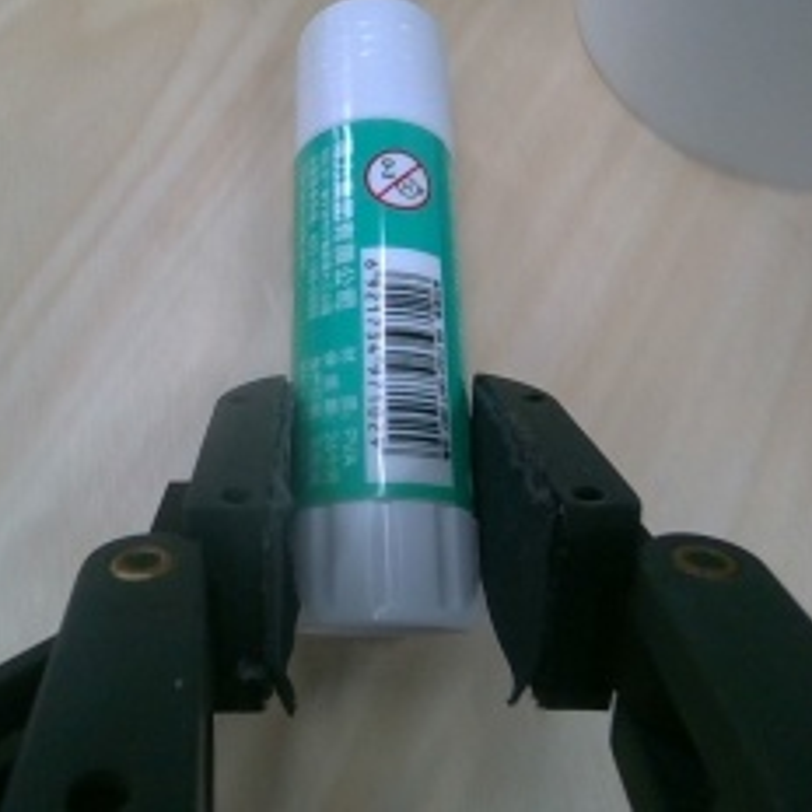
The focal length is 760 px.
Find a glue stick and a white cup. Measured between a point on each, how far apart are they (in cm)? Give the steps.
Glue stick: pixel (383, 523), depth ≈ 8.7 cm
White cup: pixel (806, 75), depth ≈ 12.5 cm
Offset across the image ≈ 10.0 cm
Depth offset = 12.5 - 8.7 = 3.8 cm
Total distance = √(offset across the image² + depth offset²) = √(10.0² + 3.8²) = 10.7 cm
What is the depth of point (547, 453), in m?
0.082
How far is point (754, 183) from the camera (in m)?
0.147
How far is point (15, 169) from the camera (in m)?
0.134
